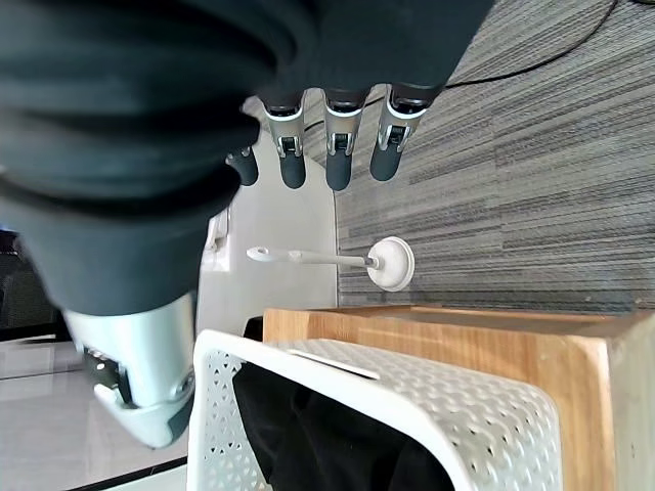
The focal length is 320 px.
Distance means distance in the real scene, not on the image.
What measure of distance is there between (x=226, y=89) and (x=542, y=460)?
229 mm

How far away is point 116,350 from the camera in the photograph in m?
0.075

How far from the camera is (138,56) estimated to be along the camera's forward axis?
0.140 feet

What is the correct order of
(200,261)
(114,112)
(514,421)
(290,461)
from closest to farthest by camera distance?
(114,112)
(200,261)
(514,421)
(290,461)

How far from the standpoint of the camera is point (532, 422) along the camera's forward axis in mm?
175

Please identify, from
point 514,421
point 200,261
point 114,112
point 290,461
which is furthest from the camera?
point 290,461

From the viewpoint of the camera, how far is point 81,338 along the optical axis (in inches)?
2.91

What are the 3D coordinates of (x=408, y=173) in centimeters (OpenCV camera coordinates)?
(22.5, -20.1, 74.6)

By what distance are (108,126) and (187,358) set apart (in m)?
0.064

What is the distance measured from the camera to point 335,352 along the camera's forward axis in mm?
277

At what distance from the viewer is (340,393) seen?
180mm

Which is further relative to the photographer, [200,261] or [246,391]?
[246,391]

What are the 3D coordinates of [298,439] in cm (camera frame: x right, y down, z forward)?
(-0.9, 13.0, 23.5)

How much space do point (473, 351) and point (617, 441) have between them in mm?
88

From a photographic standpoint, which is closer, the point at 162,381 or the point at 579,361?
the point at 162,381

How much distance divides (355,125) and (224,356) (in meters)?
0.241

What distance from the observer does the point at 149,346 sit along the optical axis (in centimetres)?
7.8

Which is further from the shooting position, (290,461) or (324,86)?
(290,461)

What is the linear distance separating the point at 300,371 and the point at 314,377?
1.4 cm

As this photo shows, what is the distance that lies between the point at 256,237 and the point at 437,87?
694 mm

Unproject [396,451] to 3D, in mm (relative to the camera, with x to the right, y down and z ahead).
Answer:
(49, 109, 184)

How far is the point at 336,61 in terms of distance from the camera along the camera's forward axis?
0.236ft

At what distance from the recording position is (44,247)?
57 millimetres
